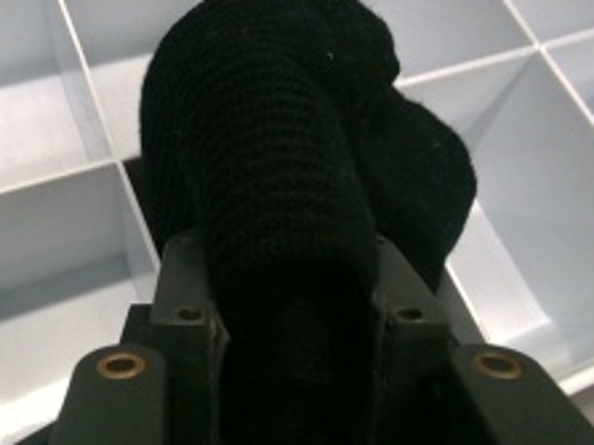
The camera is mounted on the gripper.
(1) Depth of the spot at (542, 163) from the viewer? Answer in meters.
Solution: ~0.184 m
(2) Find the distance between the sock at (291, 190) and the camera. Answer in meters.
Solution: ~0.080 m
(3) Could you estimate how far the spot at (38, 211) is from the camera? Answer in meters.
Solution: ~0.127 m
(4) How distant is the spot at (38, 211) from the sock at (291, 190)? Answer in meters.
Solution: ~0.076 m
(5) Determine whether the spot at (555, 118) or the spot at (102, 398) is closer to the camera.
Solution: the spot at (102, 398)
